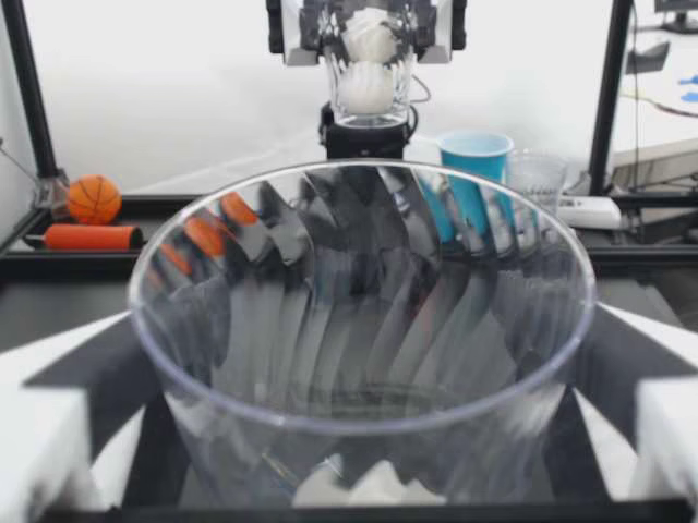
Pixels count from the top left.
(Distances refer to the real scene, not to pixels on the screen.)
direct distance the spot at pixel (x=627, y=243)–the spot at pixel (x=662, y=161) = 32 cm
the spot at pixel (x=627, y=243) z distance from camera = 86 cm
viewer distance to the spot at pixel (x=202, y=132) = 100 cm
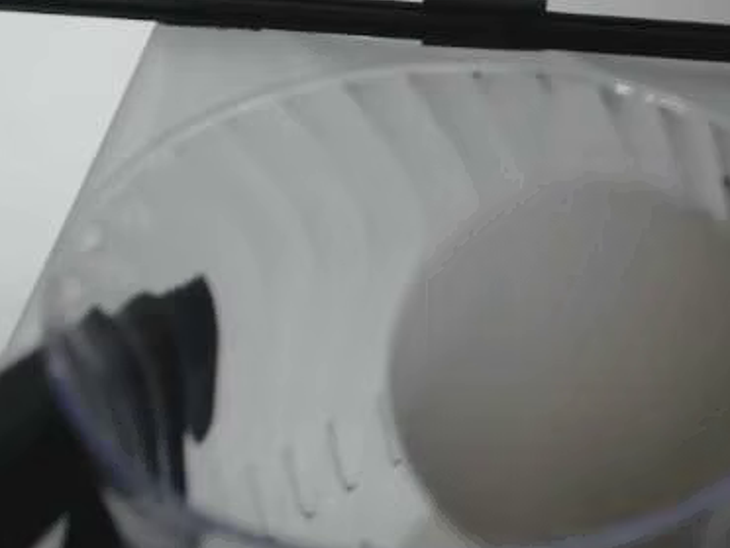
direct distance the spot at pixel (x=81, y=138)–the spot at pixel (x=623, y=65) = 39 cm
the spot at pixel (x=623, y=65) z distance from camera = 84 cm
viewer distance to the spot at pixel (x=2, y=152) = 96 cm
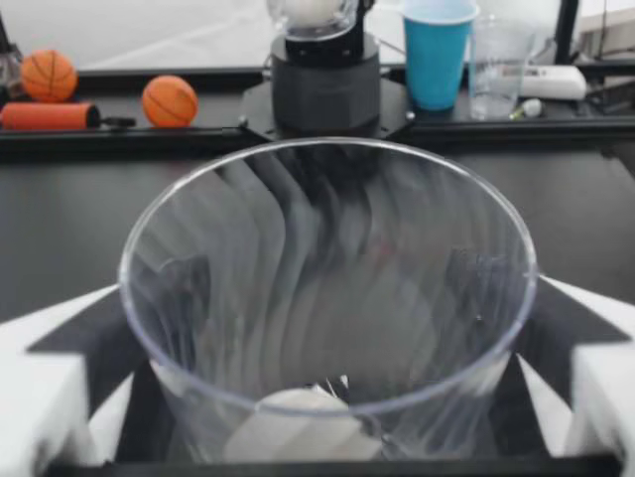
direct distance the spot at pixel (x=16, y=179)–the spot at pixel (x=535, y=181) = 54 cm
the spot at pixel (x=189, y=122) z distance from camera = 75 cm
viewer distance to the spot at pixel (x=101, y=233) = 59 cm
